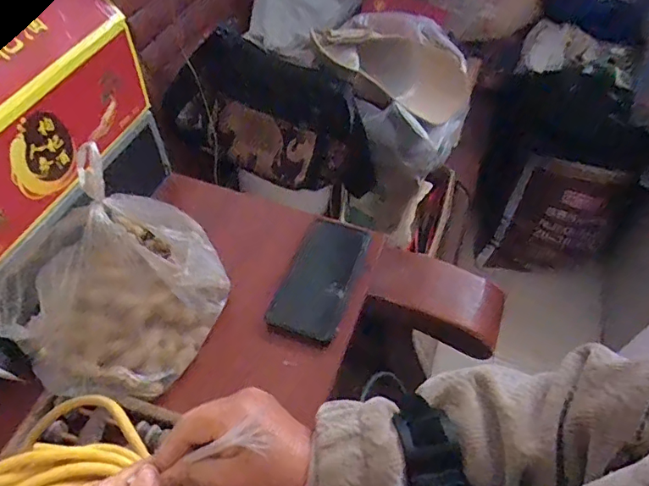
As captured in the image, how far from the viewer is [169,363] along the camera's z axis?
489mm

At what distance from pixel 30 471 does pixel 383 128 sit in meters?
0.65

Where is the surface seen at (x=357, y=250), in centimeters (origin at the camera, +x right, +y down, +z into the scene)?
(4.1, 0.9, 60.5)

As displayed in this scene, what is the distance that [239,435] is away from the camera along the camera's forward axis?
0.977 ft

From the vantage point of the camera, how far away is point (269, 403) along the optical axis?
0.33 meters

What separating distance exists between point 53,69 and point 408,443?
0.44 m

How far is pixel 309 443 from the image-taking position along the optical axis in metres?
0.32

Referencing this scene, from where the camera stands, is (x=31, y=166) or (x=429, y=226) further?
(x=429, y=226)

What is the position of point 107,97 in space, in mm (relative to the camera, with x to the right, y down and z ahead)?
(-232, -155, 523)

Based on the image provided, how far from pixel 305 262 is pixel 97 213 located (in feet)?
0.78

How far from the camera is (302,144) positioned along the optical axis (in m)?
0.76

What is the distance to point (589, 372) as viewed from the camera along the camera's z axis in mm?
291

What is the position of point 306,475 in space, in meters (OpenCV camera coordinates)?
(-0.012, 0.147, 0.310)

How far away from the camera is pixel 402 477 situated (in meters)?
0.30

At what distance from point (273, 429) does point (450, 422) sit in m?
0.12

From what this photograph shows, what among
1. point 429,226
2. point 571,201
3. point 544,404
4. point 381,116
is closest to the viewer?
point 544,404

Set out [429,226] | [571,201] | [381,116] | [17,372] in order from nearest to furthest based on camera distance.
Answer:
1. [17,372]
2. [381,116]
3. [429,226]
4. [571,201]

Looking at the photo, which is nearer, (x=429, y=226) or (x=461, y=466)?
(x=461, y=466)

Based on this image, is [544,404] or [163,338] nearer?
[544,404]

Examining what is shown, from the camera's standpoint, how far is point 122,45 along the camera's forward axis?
0.53m

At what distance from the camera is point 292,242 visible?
27.30 inches

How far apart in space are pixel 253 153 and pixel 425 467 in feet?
2.00

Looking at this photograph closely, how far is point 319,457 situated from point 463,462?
0.09m
